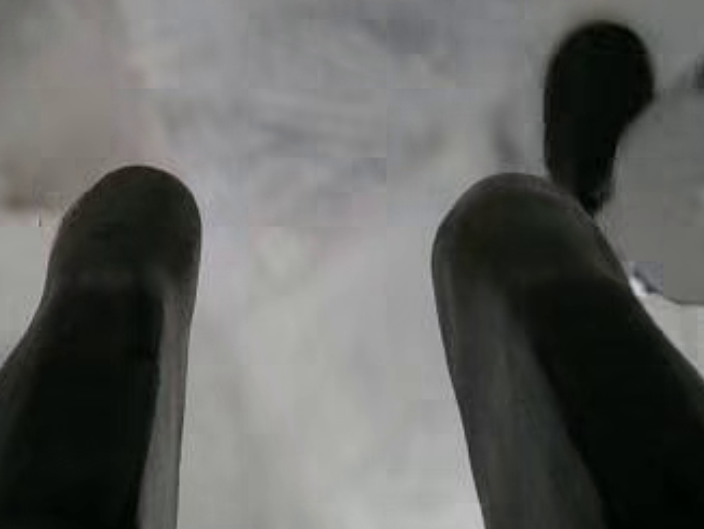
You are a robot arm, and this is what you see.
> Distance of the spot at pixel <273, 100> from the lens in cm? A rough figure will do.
Approx. 62 centimeters.
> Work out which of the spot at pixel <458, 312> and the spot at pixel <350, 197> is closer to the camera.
The spot at pixel <458, 312>.
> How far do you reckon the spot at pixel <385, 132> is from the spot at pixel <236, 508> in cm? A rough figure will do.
Approx. 34 centimeters.
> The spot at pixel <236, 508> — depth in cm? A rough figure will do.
Approx. 74 centimeters.
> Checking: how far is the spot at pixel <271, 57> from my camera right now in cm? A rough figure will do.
Approx. 61 centimeters.
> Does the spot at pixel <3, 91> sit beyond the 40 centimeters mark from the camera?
Yes.
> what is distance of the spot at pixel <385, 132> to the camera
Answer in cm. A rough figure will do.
Approx. 62 centimeters.
